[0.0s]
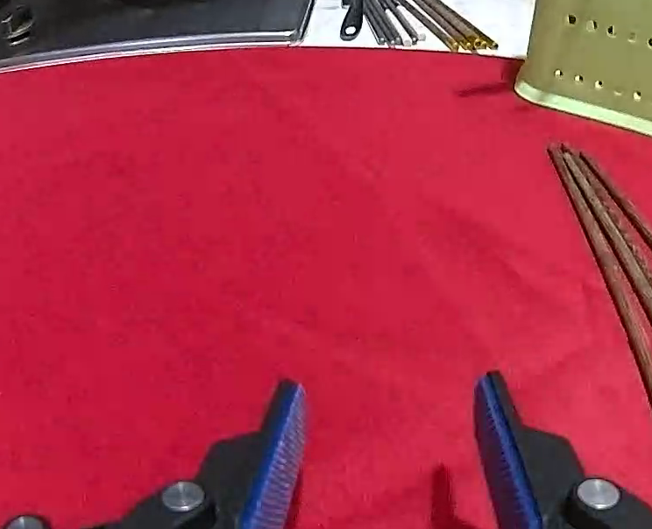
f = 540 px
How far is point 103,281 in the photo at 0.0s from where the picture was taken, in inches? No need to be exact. 9 in
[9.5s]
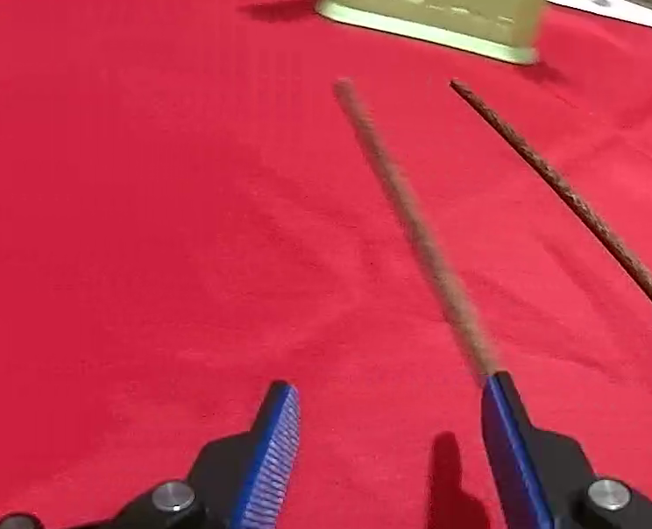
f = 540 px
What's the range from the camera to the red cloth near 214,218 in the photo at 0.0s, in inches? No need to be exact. 10 in
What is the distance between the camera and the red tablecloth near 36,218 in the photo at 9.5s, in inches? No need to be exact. 7 in
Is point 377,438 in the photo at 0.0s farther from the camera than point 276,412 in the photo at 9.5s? yes
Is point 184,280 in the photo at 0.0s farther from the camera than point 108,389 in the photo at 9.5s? yes
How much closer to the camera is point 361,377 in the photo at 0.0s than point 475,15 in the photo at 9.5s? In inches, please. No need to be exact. 4 in
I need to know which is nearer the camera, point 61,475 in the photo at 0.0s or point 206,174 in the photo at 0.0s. point 61,475 in the photo at 0.0s
